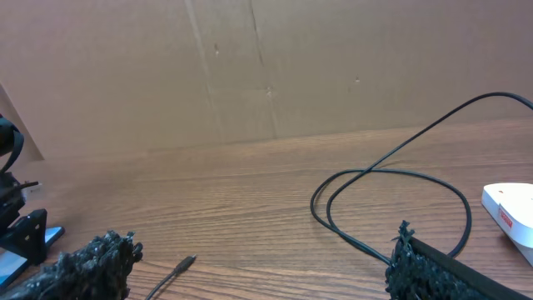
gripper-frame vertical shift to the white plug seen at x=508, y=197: 10.5 cm down
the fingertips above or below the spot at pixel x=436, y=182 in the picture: Below
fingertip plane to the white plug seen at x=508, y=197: 18.5 cm
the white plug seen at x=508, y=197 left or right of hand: Right
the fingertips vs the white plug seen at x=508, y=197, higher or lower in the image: Lower
